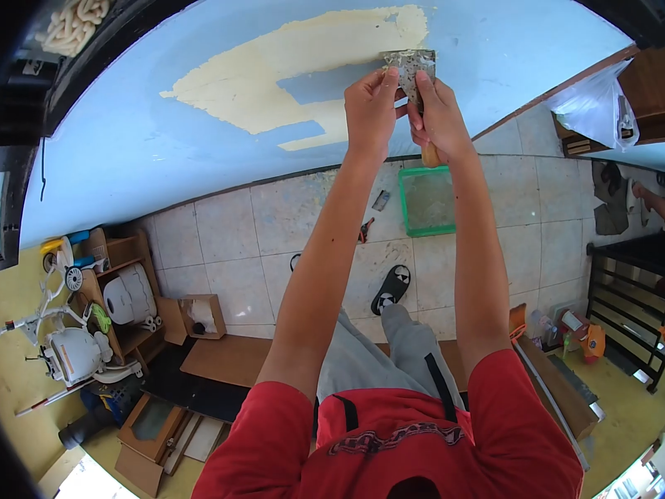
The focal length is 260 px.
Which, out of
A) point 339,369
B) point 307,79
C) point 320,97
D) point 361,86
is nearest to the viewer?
point 361,86

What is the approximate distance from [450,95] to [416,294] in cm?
117.7

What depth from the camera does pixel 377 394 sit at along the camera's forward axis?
0.466 m

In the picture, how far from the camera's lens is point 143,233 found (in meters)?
1.484

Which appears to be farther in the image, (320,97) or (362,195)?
(320,97)

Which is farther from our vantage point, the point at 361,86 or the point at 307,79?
the point at 307,79

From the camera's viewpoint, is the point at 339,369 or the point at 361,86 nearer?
the point at 361,86

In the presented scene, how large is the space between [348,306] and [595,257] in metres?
1.808

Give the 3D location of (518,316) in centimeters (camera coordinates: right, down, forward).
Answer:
(111.6, 40.7, 120.8)

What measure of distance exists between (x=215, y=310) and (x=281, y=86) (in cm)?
142.0

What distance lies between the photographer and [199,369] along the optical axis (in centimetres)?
120.1

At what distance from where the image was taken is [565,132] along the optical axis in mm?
926

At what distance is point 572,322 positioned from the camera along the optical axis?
989 mm

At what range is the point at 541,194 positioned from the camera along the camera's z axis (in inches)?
43.07

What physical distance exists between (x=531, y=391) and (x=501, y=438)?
0.063 metres

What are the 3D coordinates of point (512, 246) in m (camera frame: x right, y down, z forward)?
(0.997, -0.017, 1.169)

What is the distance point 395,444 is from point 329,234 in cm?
27.1

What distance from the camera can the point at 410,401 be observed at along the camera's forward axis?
0.441 meters

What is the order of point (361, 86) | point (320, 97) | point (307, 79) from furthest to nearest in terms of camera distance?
point (320, 97)
point (307, 79)
point (361, 86)

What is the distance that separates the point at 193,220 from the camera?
142.9 centimetres

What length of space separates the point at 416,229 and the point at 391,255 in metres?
0.198

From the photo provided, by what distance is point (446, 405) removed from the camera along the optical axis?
412 mm

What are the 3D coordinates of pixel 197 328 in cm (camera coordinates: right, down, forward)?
(-94.4, 53.5, 153.0)
